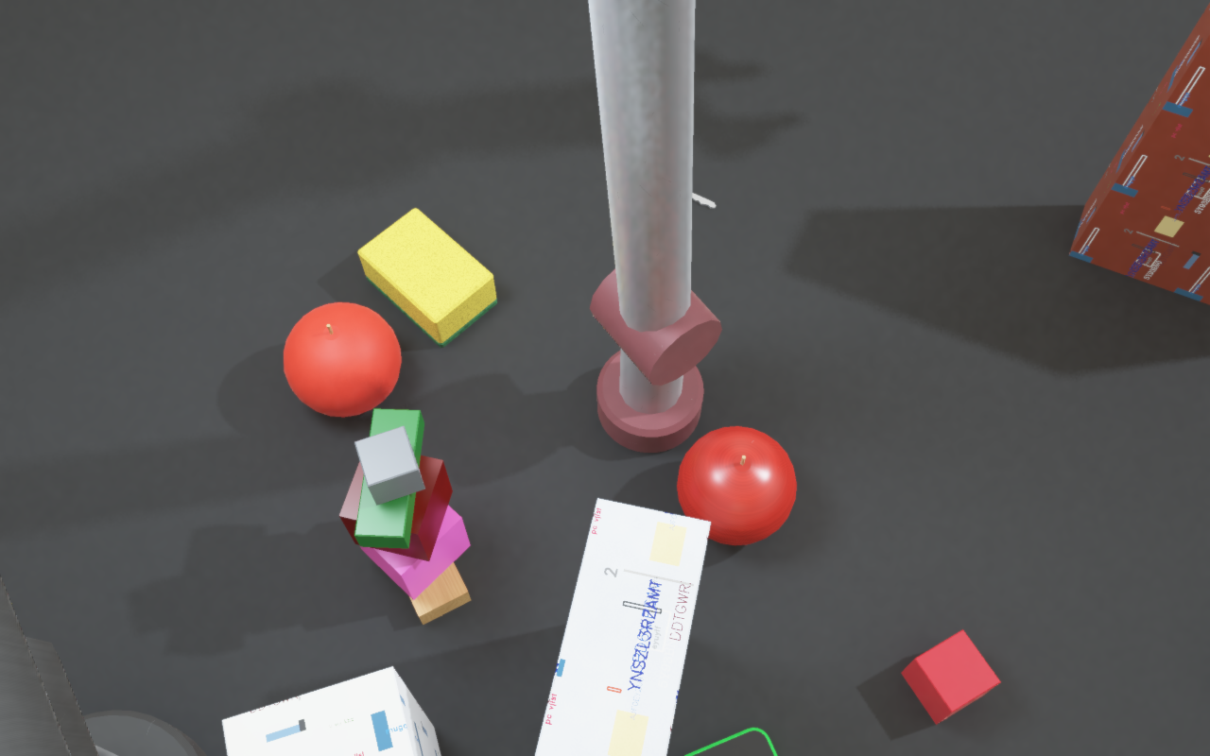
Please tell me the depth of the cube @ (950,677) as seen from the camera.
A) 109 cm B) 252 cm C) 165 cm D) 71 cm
D) 71 cm
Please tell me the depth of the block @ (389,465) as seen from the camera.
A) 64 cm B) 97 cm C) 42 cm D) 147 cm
A) 64 cm
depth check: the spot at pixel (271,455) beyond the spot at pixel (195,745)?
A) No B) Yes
B) Yes
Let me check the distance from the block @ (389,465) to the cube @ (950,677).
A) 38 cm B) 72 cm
A) 38 cm
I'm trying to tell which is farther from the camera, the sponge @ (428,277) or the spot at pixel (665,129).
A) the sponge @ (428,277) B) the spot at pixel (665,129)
A) the sponge @ (428,277)
